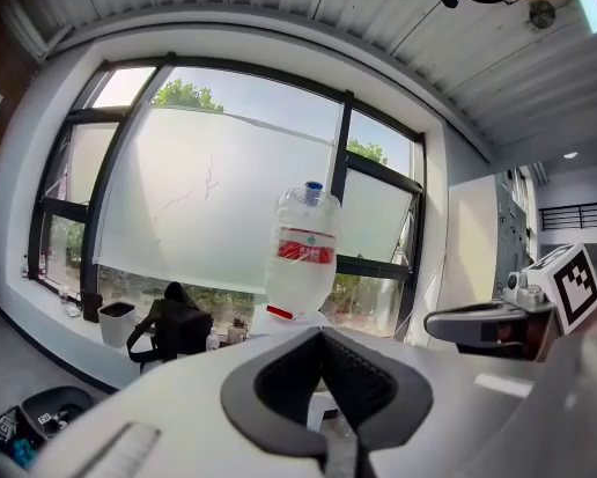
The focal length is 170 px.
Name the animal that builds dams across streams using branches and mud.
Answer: The beaver builds dams across streams using branches and mud.
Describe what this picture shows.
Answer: A wide-angle view past a dark gripper shows a room with a large black-framed window, a big clear plastic bottle with a red and white label, and a black bag near the windowsill.
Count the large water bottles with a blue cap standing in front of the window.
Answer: There is one large water bottle with a blue cap.
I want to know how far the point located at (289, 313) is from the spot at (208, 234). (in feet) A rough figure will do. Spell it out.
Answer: three feet
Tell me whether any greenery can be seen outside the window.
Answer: Yes, green leaves can be seen outside the window.
